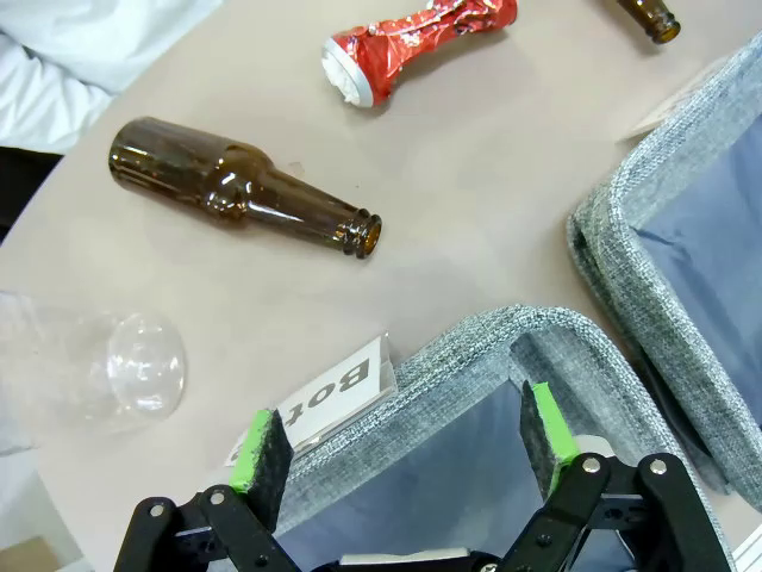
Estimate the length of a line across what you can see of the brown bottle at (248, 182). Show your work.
Real size ≈ 4.4 cm
Endpoints: (235, 222), (259, 149)
Size in pixels = √((259 - 235)² + (222 - 149)²) = 77 px
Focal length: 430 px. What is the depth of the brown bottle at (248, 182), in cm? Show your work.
Distance from the camera = focal length · real size / size in pixels = 430 · 4.4 / 77 = 24.6 cm
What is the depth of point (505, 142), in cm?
25.0
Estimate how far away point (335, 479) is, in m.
0.241
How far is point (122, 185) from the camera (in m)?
0.252
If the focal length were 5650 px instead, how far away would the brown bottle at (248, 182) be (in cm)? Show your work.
Distance from the camera = focal length · real size / size in pixels = 5650 · 4.4 / 77 = 322.9 cm
